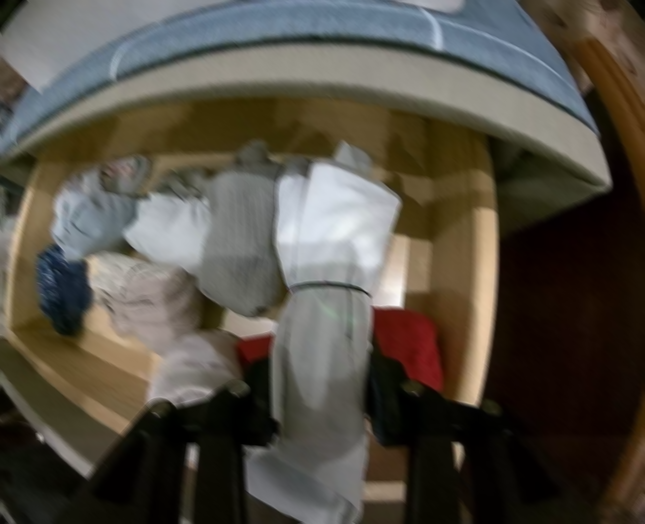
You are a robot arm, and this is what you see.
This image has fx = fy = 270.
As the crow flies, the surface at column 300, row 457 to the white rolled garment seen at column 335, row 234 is 4 inches.
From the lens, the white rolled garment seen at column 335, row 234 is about 5 inches away.
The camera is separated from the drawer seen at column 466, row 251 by 6 inches.
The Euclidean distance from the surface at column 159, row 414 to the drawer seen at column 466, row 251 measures 7 inches.
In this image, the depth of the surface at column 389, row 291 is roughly 8 inches.
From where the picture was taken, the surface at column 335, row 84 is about 3 inches away.
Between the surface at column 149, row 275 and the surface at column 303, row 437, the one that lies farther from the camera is the surface at column 149, row 275.
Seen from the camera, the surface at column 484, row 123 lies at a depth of 3 inches.
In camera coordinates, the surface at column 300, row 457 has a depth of 3 inches.
